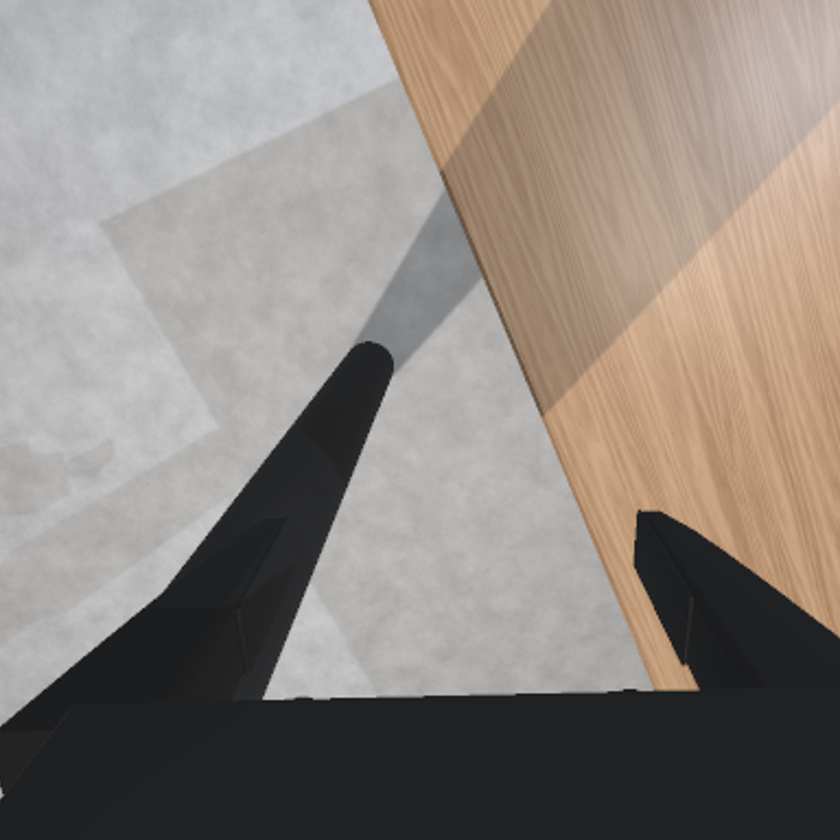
The remaining forward travel before the fingers are even with point <729, 208> is six inches.
The photo places point <600, 62> at a depth of ten inches.
For the arm to point straight at point <600, 62>, its up/down shift in the gripper's own frame is five inches up.
